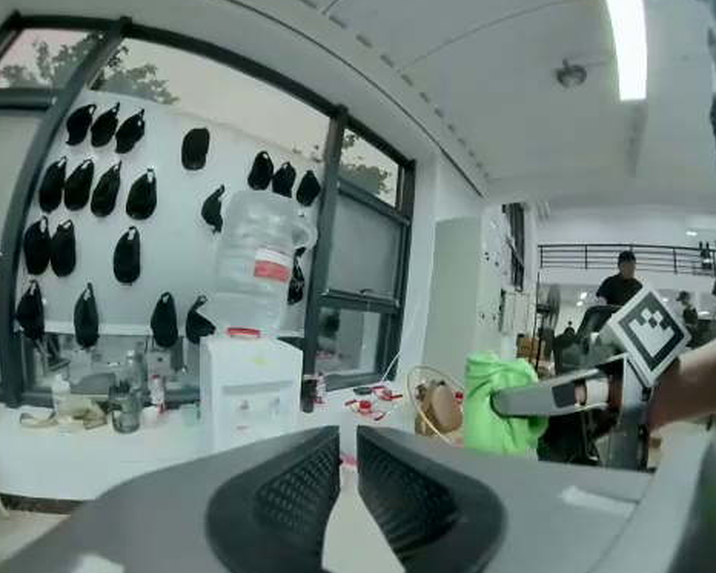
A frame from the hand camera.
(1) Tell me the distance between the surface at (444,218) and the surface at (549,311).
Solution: 2.29m.
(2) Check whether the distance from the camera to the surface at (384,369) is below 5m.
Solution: Yes.
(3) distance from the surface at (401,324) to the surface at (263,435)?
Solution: 1.57m.
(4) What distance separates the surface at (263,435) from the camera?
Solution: 0.66m.
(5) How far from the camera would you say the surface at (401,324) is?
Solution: 2.04m.
